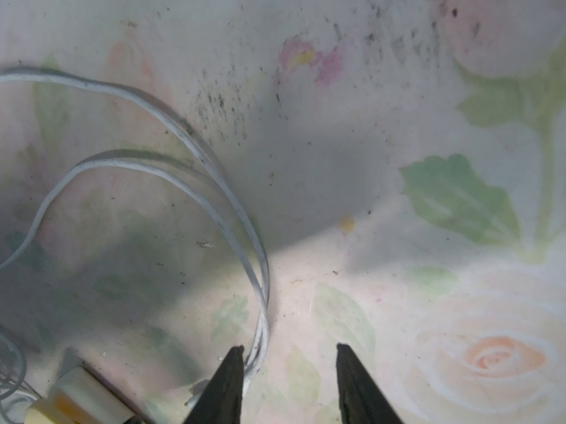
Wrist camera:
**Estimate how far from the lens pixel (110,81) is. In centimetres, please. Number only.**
13.4

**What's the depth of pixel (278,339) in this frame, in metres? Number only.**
0.145

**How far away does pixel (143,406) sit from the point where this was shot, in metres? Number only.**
0.201

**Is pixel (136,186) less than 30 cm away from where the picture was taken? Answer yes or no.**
Yes

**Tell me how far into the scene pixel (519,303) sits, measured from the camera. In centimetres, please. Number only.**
10.4

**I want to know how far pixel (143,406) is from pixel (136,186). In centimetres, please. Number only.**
18.2

